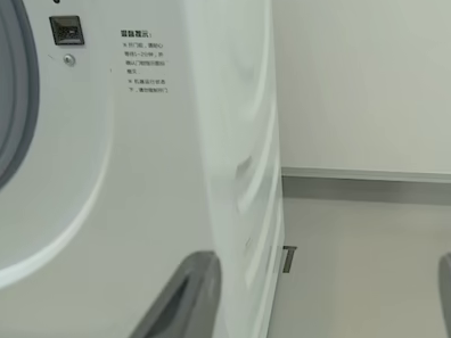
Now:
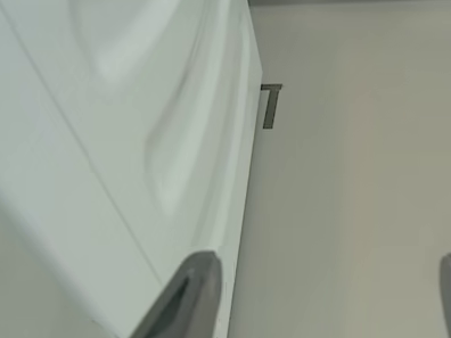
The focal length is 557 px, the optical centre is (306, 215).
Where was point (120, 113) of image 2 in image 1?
[240, 228]
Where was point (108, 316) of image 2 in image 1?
[226, 320]
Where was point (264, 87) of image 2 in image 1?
[285, 247]
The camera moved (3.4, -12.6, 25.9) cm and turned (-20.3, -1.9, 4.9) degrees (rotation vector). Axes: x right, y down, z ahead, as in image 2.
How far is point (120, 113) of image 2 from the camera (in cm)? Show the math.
Same point in image 1: (240, 228)
Lens distortion: small
Without the rotation = (240, 228) rotated by (20.3, 1.9, -4.9) degrees = (248, 29)
Shift in x = 248 - 120 = 128 px
Pixels from centre = 248 - 306 = -58 px
Depth = (focal length × move right - pixels from centre × move ahead) / shift = (557 × 3.4 - (-58) × 25.9) / 128 = (1893.8 - (-1502.2)) / 128 = 3396 / 128 = 26.5 cm
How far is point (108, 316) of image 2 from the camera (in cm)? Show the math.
Same point in image 1: (226, 320)
Lens distortion: small
Without the rotation = (226, 320) rotated by (20.3, 1.9, -4.9) degrees = (246, 126)
Shift in y = 126 - 316 = -190 px
Pixels from centre = 126 - 215 = -89 px
Depth = (focal length × move down - pixels from centre × move ahead) / shift = (557 × (-12.6) - (-89) × 25.9) / (-190) = (-7018.2 - (-2305.1)) / (-190) = -4713.1 / (-190) = 24.8 cm
